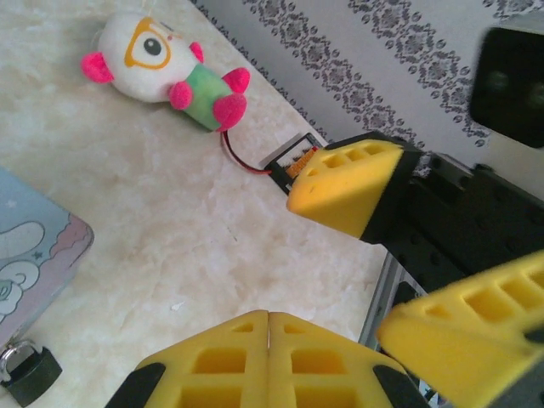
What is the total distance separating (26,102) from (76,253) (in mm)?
218

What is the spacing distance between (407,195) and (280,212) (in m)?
0.30

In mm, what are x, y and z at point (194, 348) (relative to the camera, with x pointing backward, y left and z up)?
(-70, 15, -30)

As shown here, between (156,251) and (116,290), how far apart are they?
57 millimetres

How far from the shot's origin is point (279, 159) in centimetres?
51.4

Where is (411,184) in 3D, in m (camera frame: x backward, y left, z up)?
(-0.189, -0.083, 0.013)

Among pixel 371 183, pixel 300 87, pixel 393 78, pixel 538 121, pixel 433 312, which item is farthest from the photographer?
pixel 300 87

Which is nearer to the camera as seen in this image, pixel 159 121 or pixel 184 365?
pixel 184 365

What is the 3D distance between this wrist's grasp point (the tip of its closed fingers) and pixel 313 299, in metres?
0.36

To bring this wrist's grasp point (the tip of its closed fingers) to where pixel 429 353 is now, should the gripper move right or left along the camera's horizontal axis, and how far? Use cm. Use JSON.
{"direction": "right", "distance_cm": 4.7}

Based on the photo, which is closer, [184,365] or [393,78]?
[184,365]

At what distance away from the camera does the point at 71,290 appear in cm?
29.2

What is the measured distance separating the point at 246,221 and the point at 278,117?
0.24m

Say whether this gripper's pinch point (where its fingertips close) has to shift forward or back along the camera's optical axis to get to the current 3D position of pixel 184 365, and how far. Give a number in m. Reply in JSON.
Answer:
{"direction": "back", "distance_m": 0.030}

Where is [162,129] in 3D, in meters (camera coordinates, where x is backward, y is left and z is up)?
(-0.438, 0.136, 0.101)

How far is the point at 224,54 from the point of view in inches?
23.68

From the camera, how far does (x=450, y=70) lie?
21.77 inches

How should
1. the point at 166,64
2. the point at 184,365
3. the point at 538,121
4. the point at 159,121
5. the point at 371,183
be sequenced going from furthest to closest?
the point at 159,121
the point at 166,64
the point at 371,183
the point at 538,121
the point at 184,365

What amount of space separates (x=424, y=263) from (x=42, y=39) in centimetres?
48.0

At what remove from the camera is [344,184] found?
0.17 m

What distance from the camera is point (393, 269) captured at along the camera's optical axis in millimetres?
555

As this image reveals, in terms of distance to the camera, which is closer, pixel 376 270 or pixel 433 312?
pixel 433 312

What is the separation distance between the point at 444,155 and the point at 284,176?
32.3 cm

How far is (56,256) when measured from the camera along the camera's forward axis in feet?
0.76

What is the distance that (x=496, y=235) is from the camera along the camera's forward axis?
147 mm

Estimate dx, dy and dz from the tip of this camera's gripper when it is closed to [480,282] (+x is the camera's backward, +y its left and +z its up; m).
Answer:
(-0.009, -0.066, 0.011)

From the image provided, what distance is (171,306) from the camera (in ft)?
1.09
